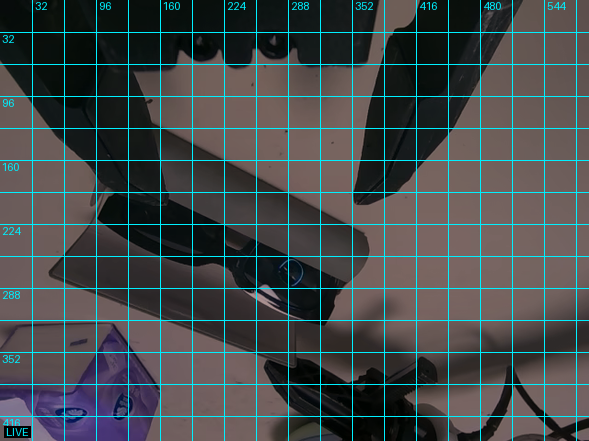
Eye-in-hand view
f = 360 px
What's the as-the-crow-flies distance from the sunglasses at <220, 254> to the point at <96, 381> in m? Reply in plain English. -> About 0.178 m.
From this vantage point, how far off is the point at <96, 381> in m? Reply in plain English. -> It's roughly 0.283 m from the lens.
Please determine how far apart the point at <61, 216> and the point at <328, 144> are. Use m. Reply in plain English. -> 0.181 m or so.
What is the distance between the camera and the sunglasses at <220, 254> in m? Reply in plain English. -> Maybe 0.203 m.
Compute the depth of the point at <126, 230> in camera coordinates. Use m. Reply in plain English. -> Approximately 0.197 m.
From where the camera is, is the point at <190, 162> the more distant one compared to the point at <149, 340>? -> No
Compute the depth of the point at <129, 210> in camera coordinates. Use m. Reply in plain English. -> 0.194 m or so.
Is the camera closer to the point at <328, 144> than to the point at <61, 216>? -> Yes
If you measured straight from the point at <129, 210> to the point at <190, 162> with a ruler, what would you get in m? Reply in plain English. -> It comes to 0.043 m.
